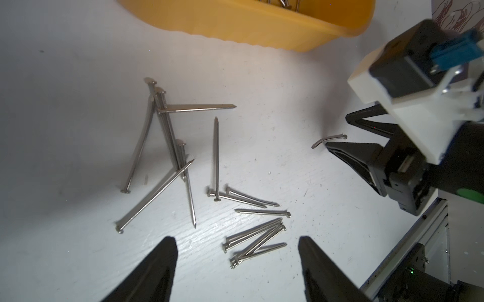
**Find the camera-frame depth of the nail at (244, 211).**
0.180 m.

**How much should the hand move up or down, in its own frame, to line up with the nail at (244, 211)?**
Down by 0.049 m.

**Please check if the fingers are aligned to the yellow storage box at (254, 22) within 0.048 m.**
No.

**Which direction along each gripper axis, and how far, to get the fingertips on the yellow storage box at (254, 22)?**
Right by 0.011 m, up by 0.109 m, forward by 0.087 m.

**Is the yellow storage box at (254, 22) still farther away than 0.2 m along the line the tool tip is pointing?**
No.

